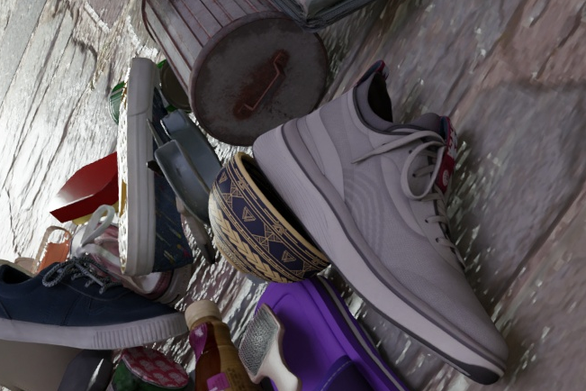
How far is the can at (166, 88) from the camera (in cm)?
96.0
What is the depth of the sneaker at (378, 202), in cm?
58.7
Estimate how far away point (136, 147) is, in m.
0.811
